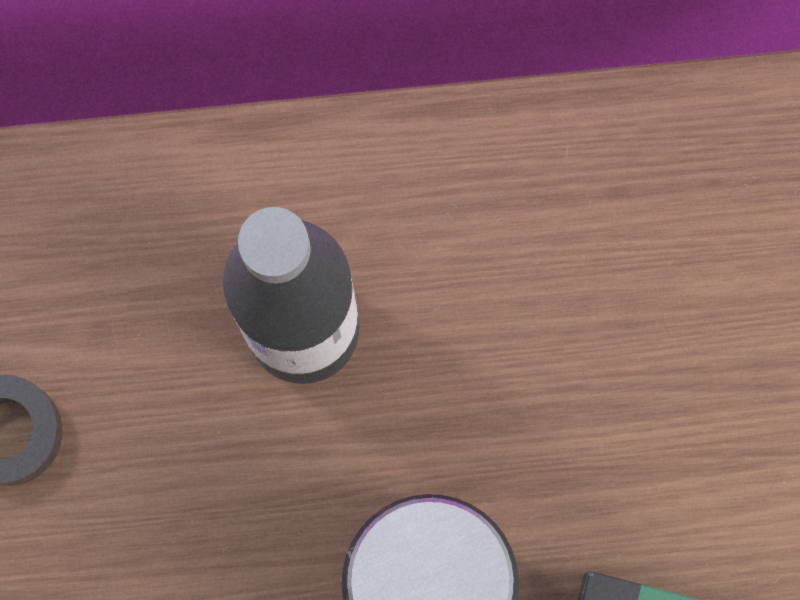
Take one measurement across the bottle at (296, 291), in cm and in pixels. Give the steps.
Real size: about 5.8 cm
Endpoints: (236, 322), (348, 266)
Size in pixels = sqrt((348 - 236)^2 + (322 - 266)^2) = 125 px
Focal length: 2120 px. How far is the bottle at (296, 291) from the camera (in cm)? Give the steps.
Distance from the camera = focal length * real size / size in pixels = 2120 * 5.8 / 125 = 98.4 cm
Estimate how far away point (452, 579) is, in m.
0.979
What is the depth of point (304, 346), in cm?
100.3
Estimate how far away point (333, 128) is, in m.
1.150
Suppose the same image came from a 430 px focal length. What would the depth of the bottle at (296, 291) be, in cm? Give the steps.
Distance from the camera = focal length * real size / size in pixels = 430 * 5.8 / 125 = 20.0 cm
